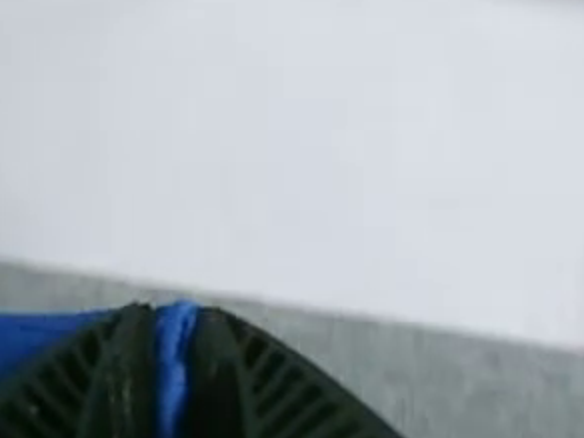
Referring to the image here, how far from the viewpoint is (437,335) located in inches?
21.52

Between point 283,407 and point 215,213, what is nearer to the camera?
point 283,407

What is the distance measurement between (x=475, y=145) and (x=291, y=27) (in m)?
0.120

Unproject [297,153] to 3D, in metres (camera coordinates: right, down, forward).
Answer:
(0.003, -0.036, 0.493)

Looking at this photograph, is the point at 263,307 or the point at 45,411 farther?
the point at 263,307

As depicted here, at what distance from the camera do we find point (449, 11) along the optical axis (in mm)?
449

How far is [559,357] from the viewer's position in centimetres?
55.2

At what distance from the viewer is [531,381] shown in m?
0.527

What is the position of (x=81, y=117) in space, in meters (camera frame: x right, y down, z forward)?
(-0.114, -0.055, 0.483)

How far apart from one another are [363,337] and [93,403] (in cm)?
43.3

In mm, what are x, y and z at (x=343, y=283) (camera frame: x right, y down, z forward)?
(30, 37, 538)

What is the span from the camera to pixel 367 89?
0.472m

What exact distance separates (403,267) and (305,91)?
0.126 m

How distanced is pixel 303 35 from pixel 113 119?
11.3cm

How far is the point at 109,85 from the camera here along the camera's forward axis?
0.472 meters

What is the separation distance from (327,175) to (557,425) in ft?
0.592

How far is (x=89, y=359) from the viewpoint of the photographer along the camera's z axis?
4.69 inches

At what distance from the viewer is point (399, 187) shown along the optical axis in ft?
1.654

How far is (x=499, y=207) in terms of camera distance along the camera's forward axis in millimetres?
512

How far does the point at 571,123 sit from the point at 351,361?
17.5 cm
